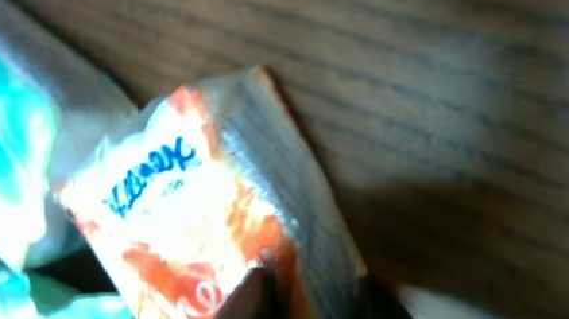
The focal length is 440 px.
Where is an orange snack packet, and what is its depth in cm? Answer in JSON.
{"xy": [198, 199], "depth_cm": 8.9}
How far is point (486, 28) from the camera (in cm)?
8.7
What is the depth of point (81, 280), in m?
0.13
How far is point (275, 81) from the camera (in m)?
0.11
